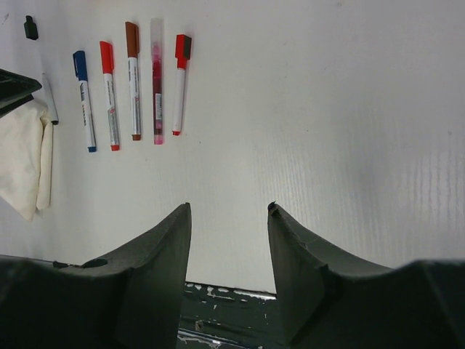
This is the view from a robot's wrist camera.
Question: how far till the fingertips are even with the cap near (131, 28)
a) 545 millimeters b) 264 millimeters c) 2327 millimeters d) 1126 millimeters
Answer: b

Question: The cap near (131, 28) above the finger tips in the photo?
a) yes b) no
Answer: a

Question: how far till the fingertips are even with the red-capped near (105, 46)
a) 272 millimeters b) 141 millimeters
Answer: a

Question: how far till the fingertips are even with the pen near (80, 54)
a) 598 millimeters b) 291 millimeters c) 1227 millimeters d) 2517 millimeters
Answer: b

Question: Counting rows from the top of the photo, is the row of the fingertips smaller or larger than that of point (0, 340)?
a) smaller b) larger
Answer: a

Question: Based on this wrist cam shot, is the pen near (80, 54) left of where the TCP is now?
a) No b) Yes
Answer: b

